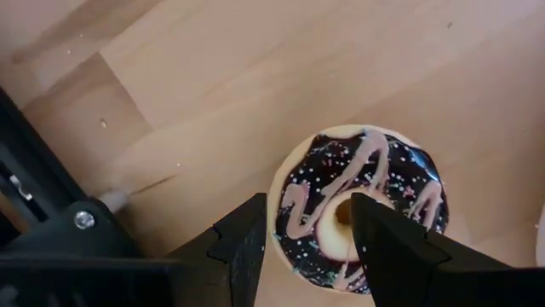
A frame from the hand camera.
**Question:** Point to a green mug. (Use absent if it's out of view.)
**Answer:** absent

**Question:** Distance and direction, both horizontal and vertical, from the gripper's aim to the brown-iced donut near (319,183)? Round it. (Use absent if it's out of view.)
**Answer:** Right by 0.01m, then up by 0.01m.

